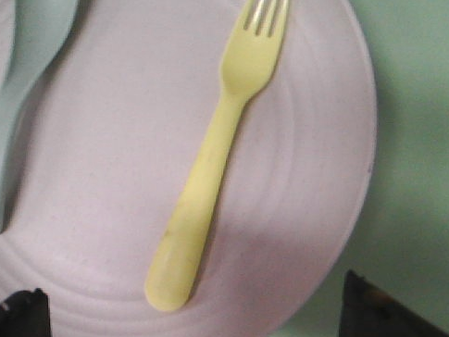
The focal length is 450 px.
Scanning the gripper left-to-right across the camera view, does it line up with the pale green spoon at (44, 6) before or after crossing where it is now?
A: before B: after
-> A: before
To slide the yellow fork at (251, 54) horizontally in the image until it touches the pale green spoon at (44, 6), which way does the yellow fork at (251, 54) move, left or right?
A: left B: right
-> A: left
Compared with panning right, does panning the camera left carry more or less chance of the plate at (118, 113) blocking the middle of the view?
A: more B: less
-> A: more
